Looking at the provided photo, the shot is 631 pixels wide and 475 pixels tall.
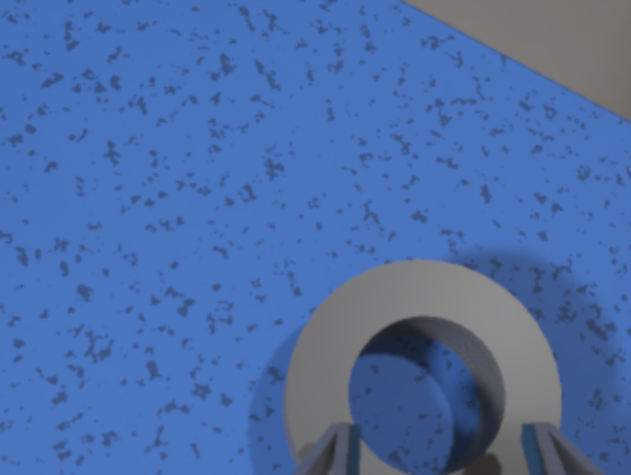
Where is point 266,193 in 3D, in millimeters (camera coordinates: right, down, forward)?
(-11, -10, 187)

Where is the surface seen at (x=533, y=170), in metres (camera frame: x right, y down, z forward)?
(0.054, -0.017, 0.194)

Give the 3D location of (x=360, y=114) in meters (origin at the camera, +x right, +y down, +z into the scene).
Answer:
(0.011, -0.030, 0.195)

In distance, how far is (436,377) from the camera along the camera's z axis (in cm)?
17.6

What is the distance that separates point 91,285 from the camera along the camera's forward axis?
0.177 meters

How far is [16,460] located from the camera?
0.164 m

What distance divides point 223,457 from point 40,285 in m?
0.053

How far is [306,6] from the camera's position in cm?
20.3

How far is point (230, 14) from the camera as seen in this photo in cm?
20.1

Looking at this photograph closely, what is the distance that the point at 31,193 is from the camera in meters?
0.182

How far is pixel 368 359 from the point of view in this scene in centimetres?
17.6

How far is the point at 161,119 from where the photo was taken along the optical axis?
19.0 centimetres

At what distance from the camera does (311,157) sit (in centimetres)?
19.0
